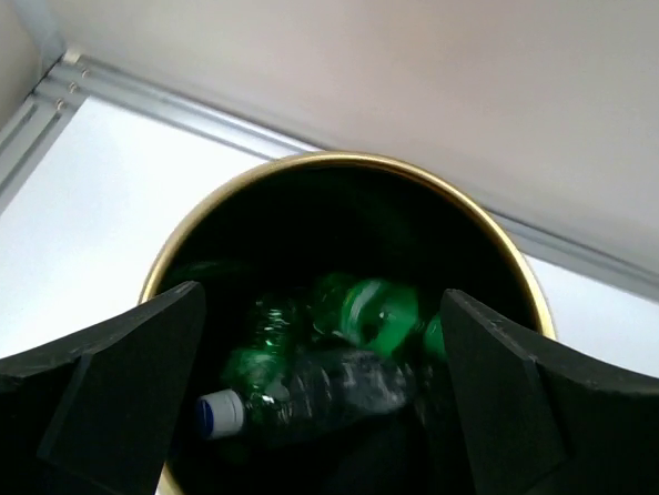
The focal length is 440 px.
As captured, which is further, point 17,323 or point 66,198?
point 66,198

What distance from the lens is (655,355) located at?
54.7 centimetres

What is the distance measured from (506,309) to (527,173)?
0.931ft

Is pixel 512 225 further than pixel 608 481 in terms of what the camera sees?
Yes

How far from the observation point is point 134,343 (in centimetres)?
10.2

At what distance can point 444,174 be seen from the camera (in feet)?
1.76

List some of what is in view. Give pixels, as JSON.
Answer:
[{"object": "clear bottle", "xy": [338, 389]}]

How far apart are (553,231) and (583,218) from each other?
4.6cm

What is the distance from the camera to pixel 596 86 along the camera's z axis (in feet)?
1.22

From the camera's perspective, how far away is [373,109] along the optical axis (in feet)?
1.57

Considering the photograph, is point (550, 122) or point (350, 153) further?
point (550, 122)

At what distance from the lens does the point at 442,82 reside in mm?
421

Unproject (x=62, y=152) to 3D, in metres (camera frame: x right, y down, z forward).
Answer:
(-0.311, -0.111, 0.510)

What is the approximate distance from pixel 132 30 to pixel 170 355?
49.7cm

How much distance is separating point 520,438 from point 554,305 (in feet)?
1.74

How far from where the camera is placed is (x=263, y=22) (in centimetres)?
42.6

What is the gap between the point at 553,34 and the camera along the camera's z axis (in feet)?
1.13

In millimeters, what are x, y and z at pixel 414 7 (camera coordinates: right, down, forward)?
(71, -202, 363)
